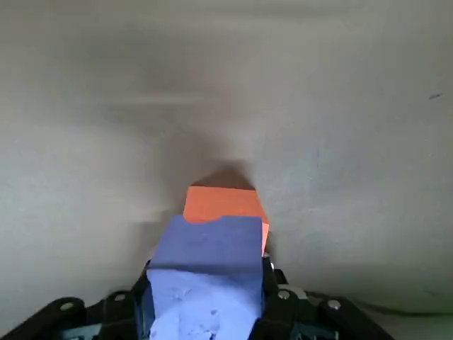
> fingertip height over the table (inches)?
3.7 inches
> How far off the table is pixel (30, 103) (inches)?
0.0 inches
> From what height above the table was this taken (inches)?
8.8 inches
